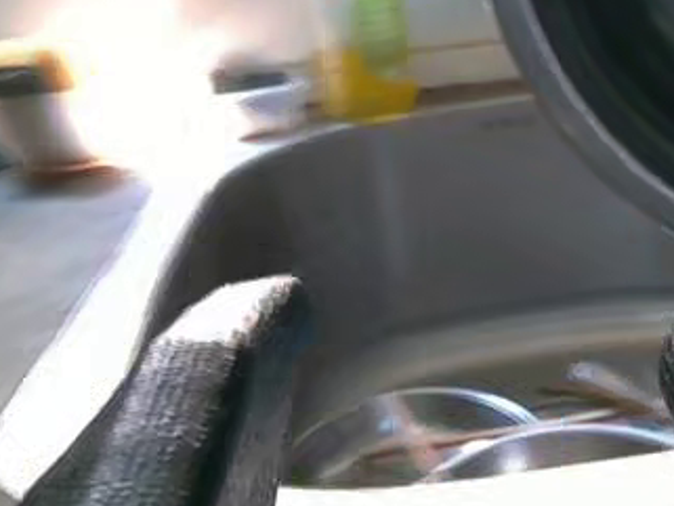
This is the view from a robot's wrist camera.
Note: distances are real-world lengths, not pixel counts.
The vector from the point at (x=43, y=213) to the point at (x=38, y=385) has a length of 239 millimeters.
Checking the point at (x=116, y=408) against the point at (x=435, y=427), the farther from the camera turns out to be the point at (x=435, y=427).
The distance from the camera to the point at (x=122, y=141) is 612 millimeters.
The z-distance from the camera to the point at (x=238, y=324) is 84 millimeters.
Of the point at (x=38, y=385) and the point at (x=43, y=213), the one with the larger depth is the point at (x=43, y=213).
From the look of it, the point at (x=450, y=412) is 591 millimeters from the camera.
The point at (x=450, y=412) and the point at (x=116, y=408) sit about 537 millimeters from each other.
